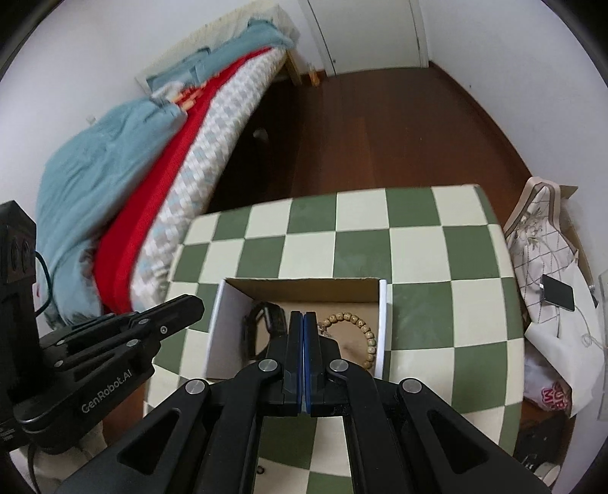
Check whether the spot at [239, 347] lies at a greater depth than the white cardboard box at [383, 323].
yes
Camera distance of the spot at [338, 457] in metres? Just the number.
0.19
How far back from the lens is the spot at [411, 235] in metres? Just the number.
0.29
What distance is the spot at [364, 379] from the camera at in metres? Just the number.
0.06
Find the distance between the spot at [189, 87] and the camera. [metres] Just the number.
1.30
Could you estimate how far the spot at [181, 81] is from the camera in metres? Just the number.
1.31
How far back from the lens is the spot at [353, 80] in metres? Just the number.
1.46
